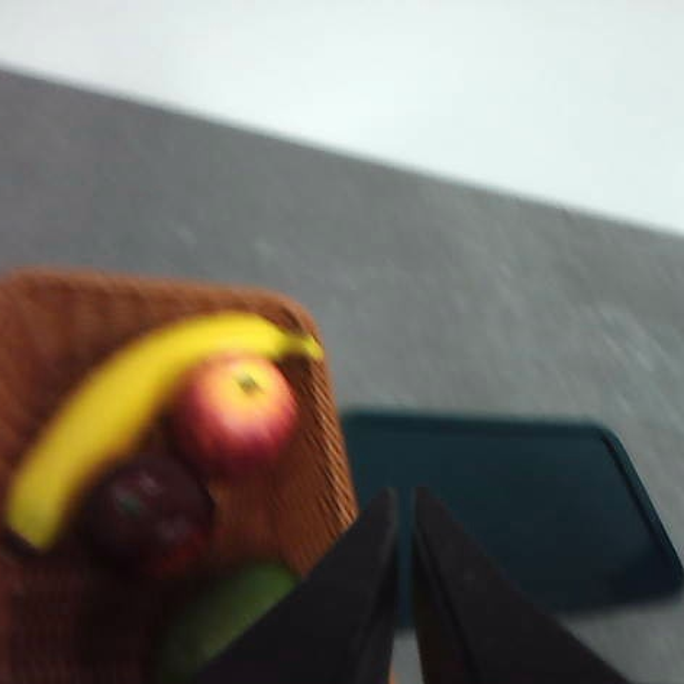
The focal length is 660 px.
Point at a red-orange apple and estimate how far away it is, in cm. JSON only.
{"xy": [235, 409], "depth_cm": 36.5}
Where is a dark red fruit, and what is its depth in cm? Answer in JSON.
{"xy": [148, 515], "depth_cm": 31.3}
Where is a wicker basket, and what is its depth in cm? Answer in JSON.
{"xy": [48, 623], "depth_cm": 31.9}
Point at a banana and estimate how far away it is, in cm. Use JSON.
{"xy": [102, 419], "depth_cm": 35.2}
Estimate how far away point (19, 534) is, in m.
0.31
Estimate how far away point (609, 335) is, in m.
0.72
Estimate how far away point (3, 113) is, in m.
0.56
